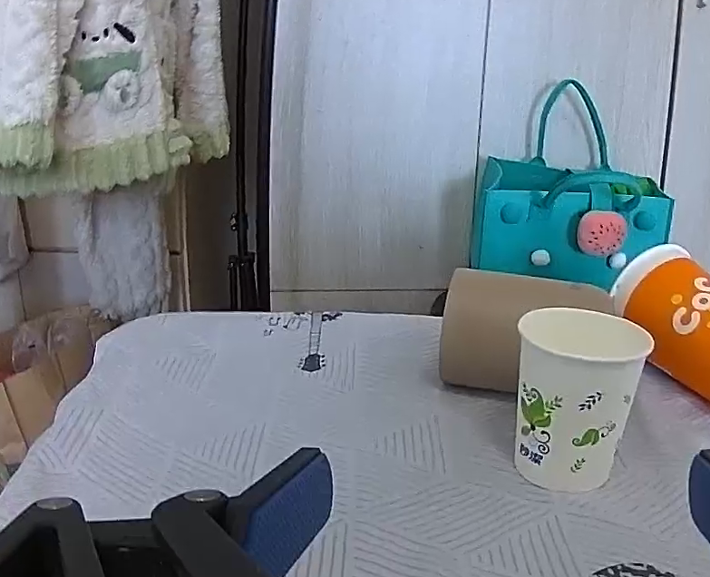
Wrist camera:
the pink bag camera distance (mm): not in this picture
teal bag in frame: Y
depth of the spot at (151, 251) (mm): 1115
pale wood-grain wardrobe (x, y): (550, 41)
